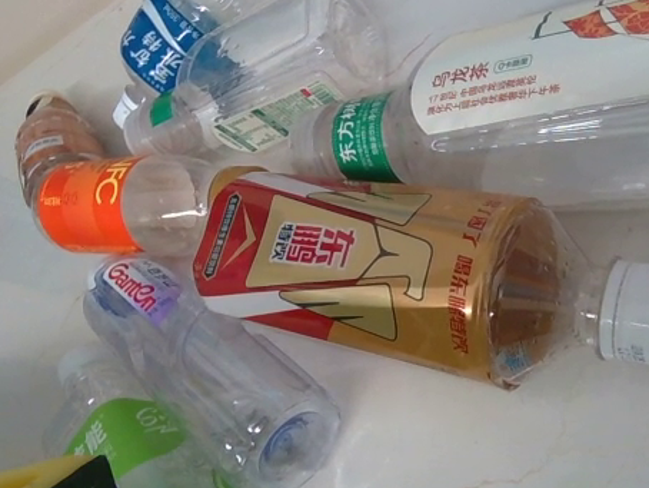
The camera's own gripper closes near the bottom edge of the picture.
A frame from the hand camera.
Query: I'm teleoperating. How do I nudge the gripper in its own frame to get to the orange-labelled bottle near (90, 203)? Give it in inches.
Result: It's 6.4in left, 1.0in down and 8.9in forward.
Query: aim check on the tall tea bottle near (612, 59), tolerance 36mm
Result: No
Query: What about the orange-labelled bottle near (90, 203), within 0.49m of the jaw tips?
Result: Yes
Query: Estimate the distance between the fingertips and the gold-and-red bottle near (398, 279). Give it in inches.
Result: I estimate 3.7in.
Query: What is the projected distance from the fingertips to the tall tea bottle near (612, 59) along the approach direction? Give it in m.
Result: Something like 0.104m.
